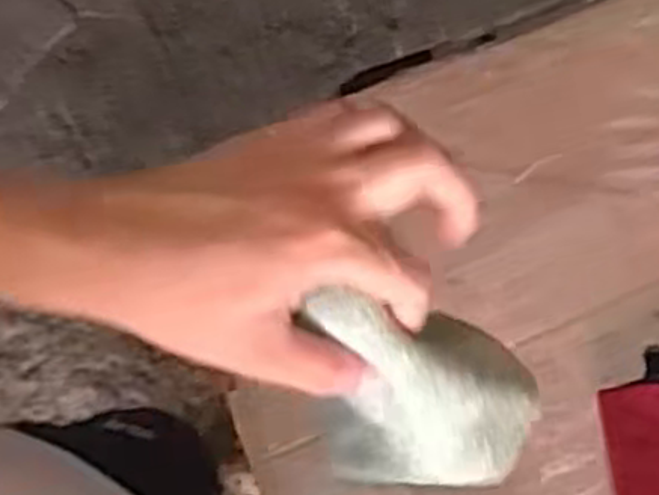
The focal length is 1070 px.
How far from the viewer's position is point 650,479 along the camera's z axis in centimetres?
63.7

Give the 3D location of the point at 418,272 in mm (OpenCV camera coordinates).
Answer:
(35, 10, 416)

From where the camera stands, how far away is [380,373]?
17.23 inches

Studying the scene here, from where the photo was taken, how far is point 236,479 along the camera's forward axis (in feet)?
4.682

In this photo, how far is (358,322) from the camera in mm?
430

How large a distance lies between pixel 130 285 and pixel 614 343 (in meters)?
0.371

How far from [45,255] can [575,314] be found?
0.380m

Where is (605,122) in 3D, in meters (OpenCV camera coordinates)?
(0.190, -0.085, 0.718)

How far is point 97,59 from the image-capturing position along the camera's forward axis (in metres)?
1.713

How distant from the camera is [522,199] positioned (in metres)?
0.709

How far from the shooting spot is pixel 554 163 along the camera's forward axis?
2.343 ft

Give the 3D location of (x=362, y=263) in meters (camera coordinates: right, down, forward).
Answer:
(0.013, 0.006, 0.406)

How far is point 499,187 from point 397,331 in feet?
0.988

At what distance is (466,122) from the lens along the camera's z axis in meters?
0.728

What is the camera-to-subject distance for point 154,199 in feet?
1.340

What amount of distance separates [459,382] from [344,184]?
100 mm
